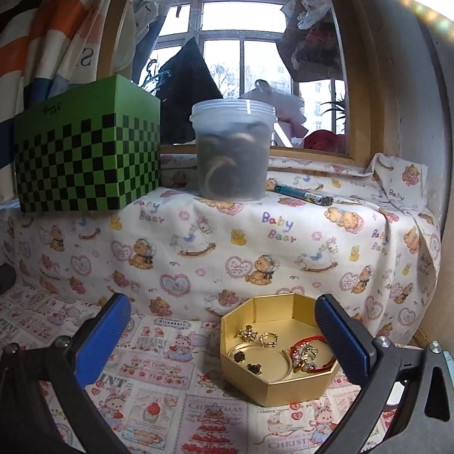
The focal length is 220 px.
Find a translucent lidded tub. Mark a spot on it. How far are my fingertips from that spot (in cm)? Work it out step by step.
Where the fingertips would meet: pixel (225, 291), depth ~ 12.9 cm
Translucent lidded tub: pixel (232, 152), depth ~ 20.6 cm
Forward = object depth - fingertip depth = 20.6 - 12.9 = 7.7 cm
Right of the fingertips ~ 0.8 cm
Down from the fingertips ~ -11.5 cm
Straight-line distance = sqrt(forward**2 + right**2 + down**2) = sqrt(7.7**2 + 0.8**2 + (-11.5)**2) = 13.9 cm
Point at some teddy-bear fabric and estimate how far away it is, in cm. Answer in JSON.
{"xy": [261, 248], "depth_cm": 21.8}
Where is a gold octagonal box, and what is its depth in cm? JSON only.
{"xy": [261, 386], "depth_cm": 13.0}
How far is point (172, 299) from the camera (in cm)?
24.5
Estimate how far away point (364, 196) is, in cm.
28.2
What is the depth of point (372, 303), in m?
0.220
